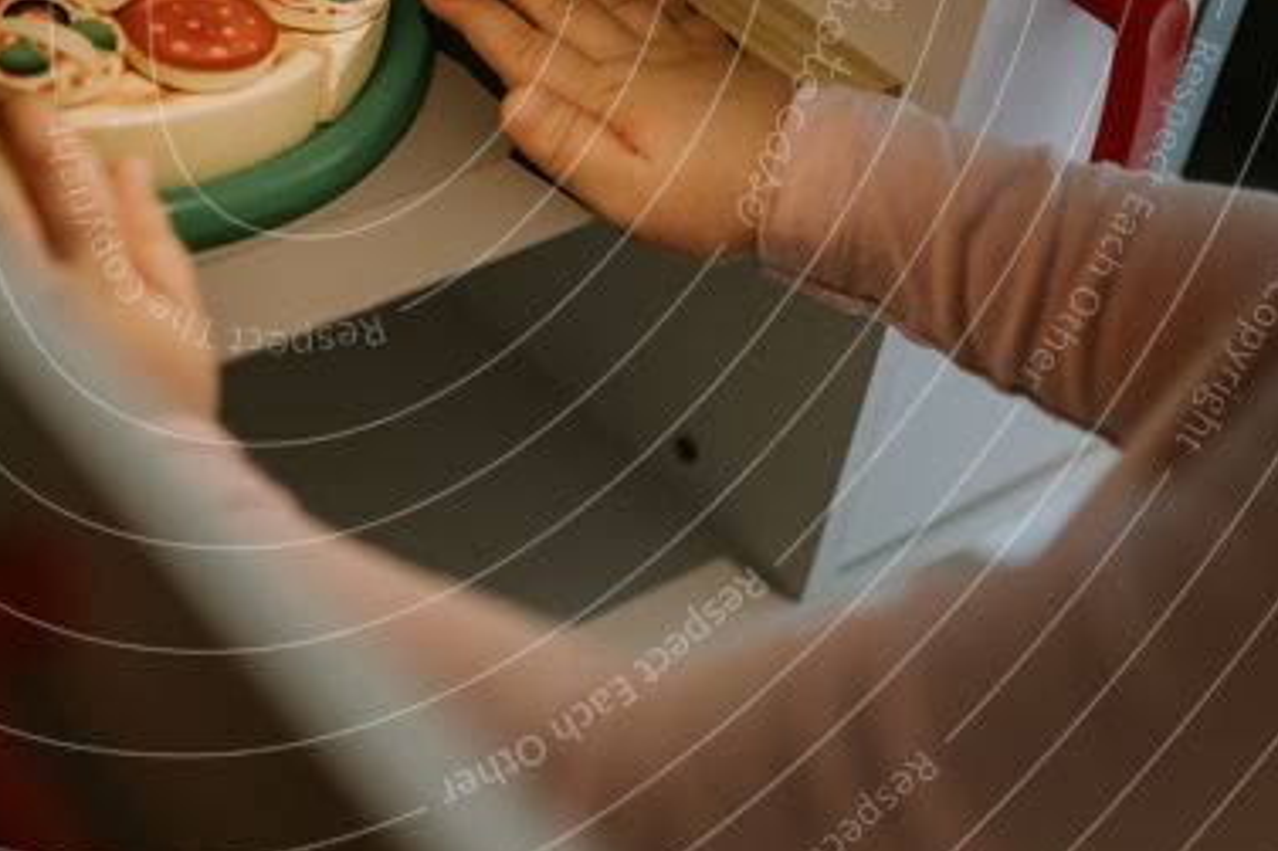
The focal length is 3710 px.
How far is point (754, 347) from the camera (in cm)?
121.8
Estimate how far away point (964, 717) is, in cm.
94.6
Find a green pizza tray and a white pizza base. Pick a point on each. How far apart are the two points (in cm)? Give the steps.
Green pizza tray: at (323, 147), depth ≈ 111.4 cm
White pizza base: at (171, 113), depth ≈ 106.2 cm
Gap across the image ≈ 4.4 cm
Depth gap = 111.4 − 106.2 = 5.2 cm
Total distance = √(gap across the image² + depth gap²) = √(4.4² + 5.2²) = 6.8 cm
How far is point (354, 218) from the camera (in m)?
1.119
